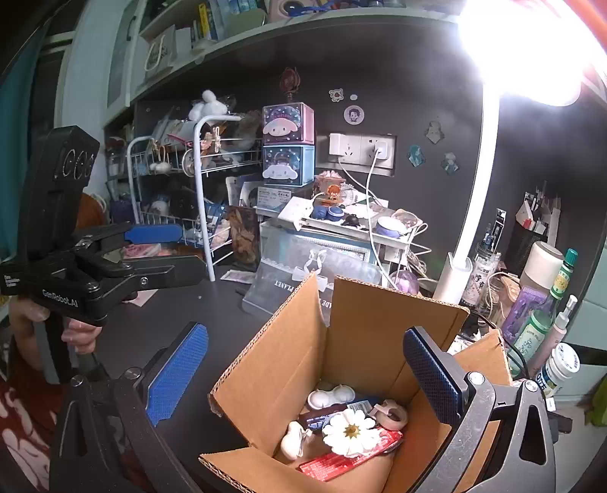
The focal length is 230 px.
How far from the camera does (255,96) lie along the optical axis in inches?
21.23

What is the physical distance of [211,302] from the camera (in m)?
0.46

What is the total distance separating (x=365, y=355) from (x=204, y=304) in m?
0.34

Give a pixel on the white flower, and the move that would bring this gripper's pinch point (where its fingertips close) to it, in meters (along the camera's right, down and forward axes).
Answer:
[351,432], offset (0.048, 0.139, 0.055)

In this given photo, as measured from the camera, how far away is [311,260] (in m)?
0.42

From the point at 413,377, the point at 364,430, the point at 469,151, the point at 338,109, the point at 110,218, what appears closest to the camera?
the point at 364,430

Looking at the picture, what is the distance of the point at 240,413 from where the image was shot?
0.13m

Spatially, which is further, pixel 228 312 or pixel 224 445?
pixel 228 312

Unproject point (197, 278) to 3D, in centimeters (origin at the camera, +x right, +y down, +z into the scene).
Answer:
(-6.6, 1.2, 13.5)

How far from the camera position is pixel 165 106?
1.890 feet

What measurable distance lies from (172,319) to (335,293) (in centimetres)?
34.9

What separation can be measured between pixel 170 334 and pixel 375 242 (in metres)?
0.41

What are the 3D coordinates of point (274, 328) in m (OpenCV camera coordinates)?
(-0.021, 0.051, 0.163)

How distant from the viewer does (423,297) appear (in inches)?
7.25

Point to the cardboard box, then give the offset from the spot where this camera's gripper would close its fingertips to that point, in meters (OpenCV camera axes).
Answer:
(265, 364), offset (-0.028, 0.039, 0.024)

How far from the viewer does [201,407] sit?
24.9 cm

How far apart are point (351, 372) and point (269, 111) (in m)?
0.49

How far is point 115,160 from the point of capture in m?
0.71

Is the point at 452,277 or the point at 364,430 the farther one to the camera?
the point at 452,277
